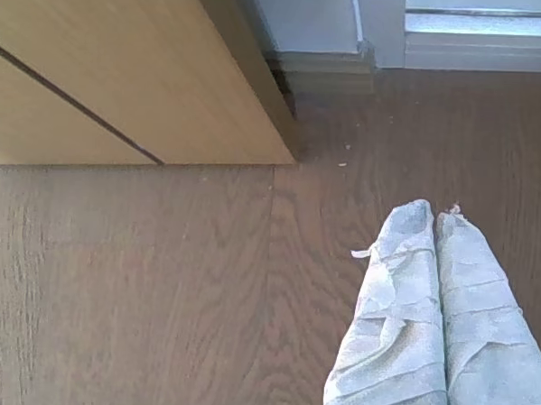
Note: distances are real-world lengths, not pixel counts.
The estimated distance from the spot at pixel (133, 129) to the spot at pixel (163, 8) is 23.6 centimeters.
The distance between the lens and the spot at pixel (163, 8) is 36.0 centimeters.
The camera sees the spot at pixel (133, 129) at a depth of 58.3 centimeters.
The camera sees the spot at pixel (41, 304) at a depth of 70.8 centimeters.
